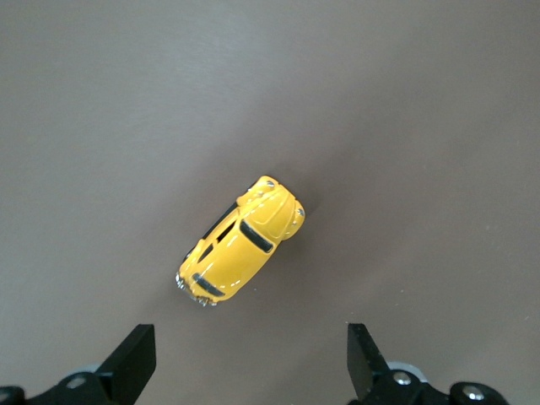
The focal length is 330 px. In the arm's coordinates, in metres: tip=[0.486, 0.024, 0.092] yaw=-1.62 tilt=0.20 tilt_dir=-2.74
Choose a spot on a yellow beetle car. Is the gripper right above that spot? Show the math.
Yellow beetle car: at (240, 242)
Spot straight below the gripper: (249, 270)
Gap right in the image: about -0.005 m
Gap up in the image: about 0.021 m
Image right, in the arm's axes = (cos(yaw), sin(yaw)) = (cos(-1.62), sin(-1.62)) = (-0.049, -0.999)
Image up, in the arm's axes = (-sin(yaw), cos(yaw)) = (0.999, -0.049)
Move = gap right * image right + gap up * image up = -0.005 * (-0.049, -0.999) + 0.021 * (0.999, -0.049) = (0.021, 0.004) m
Goal = tip + move = (0.486, 0.024) + (0.021, 0.004) = (0.507, 0.028) m
Length of the move = sqrt(0.021^2 + 0.004^2) = 0.021 m
Lined up (within 0.02 m)? 0.021 >= 0.02, so no
